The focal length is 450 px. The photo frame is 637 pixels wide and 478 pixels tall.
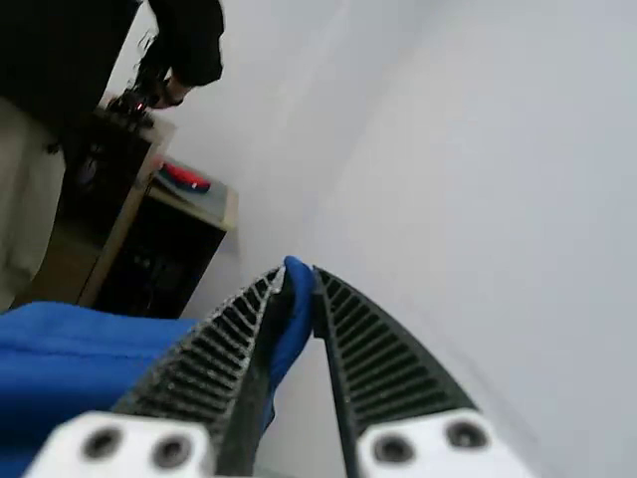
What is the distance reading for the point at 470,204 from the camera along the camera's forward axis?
762 mm

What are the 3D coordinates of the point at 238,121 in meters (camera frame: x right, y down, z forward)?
(-0.260, -0.384, 1.574)

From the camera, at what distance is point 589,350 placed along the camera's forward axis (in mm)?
505

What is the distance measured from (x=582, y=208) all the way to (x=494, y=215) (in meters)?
0.14

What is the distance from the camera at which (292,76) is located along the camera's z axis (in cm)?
153.2

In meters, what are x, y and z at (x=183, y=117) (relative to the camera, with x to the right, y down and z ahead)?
(-0.450, -0.401, 1.575)

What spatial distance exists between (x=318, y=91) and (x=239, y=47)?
0.32 metres

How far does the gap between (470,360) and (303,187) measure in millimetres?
841

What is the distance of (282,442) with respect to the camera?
3.471ft

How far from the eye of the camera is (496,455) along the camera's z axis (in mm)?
72

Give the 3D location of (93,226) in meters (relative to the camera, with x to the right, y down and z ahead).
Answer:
(-0.576, -0.015, 1.188)

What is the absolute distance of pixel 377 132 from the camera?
3.754 feet

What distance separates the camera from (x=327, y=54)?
1.46 meters

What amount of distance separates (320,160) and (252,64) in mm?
459

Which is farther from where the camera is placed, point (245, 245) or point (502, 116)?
point (245, 245)

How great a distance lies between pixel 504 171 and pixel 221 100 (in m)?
1.10

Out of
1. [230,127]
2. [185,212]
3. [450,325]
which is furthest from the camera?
[230,127]

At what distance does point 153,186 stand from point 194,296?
1.494ft

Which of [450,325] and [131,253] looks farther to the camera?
[131,253]

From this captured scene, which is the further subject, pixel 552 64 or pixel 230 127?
pixel 230 127

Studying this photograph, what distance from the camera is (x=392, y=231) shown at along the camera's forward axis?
93.8 centimetres

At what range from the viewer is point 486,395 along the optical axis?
0.60 m

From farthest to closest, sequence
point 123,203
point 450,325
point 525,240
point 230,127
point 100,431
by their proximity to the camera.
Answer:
point 230,127
point 123,203
point 450,325
point 525,240
point 100,431
